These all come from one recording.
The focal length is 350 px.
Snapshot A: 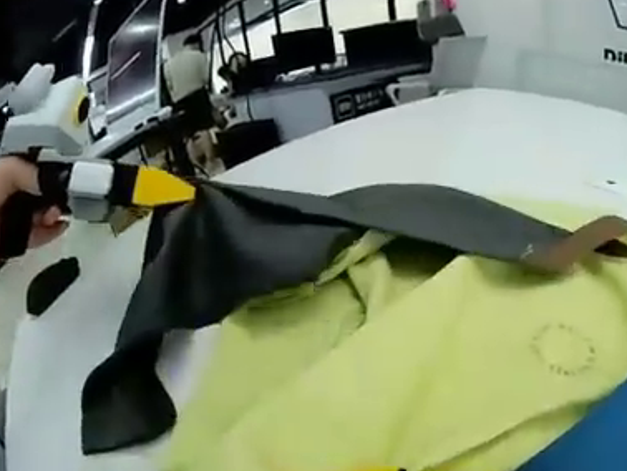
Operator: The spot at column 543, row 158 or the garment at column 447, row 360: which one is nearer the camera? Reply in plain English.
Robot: The closer one is the garment at column 447, row 360.
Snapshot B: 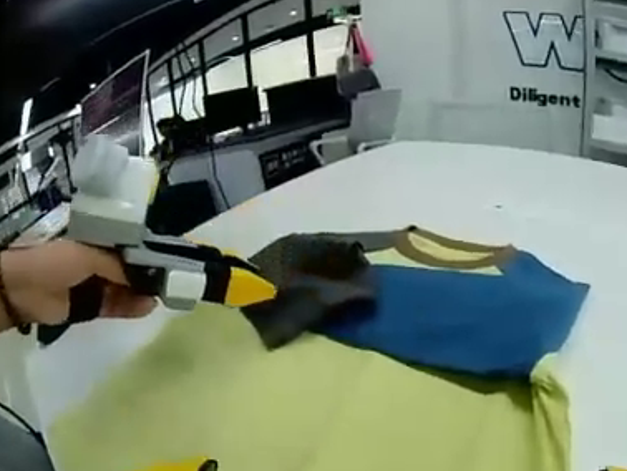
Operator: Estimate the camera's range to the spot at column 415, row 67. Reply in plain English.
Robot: 230.2 centimetres or so.
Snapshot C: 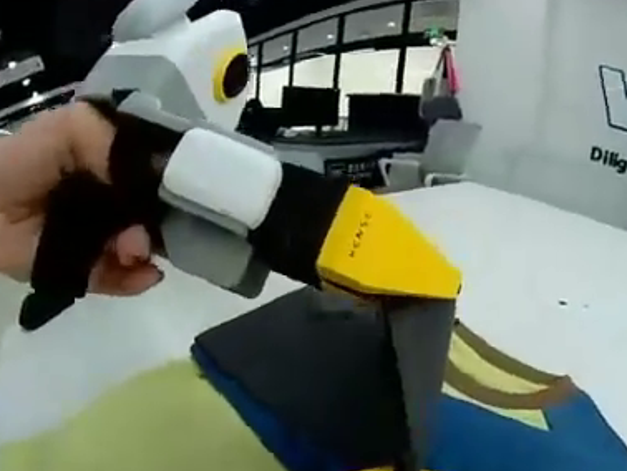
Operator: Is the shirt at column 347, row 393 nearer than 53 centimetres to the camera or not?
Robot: Yes
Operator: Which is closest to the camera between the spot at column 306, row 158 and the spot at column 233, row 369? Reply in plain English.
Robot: The spot at column 233, row 369 is nearer.
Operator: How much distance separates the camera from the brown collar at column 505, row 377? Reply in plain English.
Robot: Approximately 22.2 centimetres.
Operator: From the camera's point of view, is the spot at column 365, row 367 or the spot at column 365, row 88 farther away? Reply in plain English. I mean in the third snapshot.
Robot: It would be the spot at column 365, row 88.
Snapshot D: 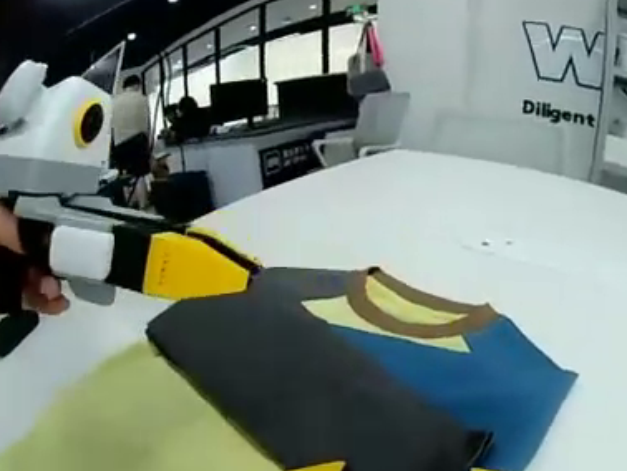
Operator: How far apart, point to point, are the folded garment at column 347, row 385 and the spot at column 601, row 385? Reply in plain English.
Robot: About 18.7 centimetres, straight-line.
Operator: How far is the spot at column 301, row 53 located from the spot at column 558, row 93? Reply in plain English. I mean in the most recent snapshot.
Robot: Roughly 274.4 centimetres.
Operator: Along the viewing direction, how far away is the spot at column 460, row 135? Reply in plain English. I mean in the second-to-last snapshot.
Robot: Looks like 199.0 centimetres.
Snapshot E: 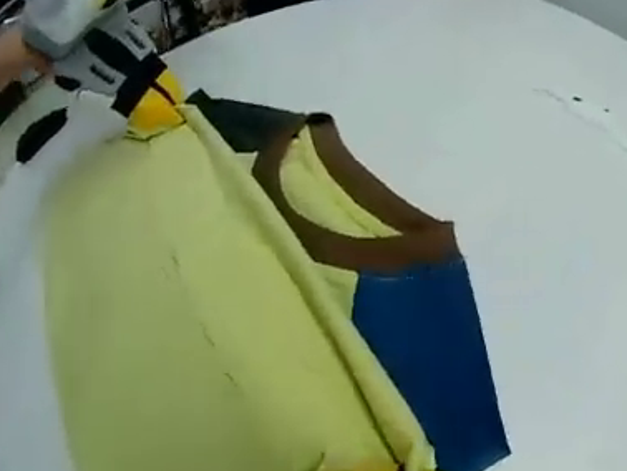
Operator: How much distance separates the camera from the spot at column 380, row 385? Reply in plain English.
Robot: 11.5 centimetres, roughly.
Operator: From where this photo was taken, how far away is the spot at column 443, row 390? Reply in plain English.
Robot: Roughly 11.5 centimetres from the viewpoint.
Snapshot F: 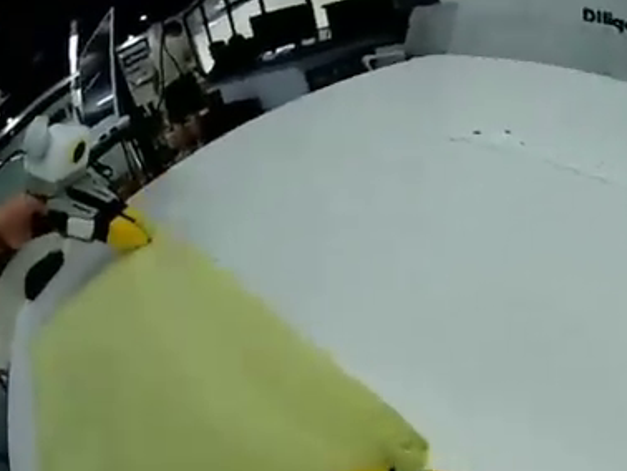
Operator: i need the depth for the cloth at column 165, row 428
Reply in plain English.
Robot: Somewhere near 15.7 centimetres.
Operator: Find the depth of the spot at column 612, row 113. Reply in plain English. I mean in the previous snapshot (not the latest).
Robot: It's roughly 23.9 centimetres from the lens.
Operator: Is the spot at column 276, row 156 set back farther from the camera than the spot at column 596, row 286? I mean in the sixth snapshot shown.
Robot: Yes
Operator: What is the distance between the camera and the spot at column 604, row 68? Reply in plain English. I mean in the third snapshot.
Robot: The camera is 160.1 centimetres from the spot at column 604, row 68.
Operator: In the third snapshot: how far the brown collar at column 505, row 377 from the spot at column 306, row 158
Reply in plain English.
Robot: The distance is about 206.6 centimetres.
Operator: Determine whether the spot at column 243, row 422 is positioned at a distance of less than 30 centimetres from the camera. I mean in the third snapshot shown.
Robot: Yes
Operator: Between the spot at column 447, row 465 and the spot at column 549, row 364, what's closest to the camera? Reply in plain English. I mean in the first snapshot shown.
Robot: The spot at column 447, row 465 is closest.
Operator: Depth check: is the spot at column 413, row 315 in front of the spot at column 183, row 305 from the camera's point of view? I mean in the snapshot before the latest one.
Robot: Yes
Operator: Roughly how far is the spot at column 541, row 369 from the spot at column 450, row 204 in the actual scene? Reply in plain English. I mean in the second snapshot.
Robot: My estimate is 36.7 centimetres.
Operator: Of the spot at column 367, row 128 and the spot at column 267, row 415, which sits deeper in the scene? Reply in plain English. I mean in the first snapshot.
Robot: My answer is the spot at column 367, row 128.
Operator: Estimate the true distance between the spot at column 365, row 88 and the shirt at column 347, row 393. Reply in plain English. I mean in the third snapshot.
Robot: Looks like 406.6 centimetres.
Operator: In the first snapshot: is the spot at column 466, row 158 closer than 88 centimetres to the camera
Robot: Yes
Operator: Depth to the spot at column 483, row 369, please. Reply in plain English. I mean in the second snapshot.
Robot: 18.2 centimetres, roughly.
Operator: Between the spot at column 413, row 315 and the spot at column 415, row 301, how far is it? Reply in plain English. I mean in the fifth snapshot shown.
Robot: Best guess: 0.7 centimetres.
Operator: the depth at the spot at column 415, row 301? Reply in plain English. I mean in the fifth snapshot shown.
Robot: I'd estimate 13.9 centimetres.
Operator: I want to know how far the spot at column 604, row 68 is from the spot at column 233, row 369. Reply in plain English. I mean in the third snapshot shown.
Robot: About 271.5 centimetres.
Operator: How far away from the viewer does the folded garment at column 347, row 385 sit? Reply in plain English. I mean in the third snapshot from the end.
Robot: The camera is 21.4 centimetres from the folded garment at column 347, row 385.
